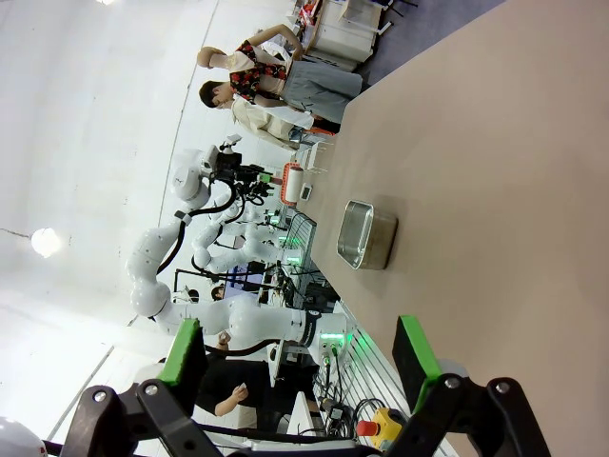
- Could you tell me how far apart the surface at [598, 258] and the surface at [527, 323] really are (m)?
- around 0.100m
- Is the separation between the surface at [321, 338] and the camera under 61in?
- yes
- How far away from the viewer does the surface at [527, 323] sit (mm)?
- around 285mm
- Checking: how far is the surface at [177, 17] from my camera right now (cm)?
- around 403.5cm
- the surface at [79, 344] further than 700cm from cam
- no
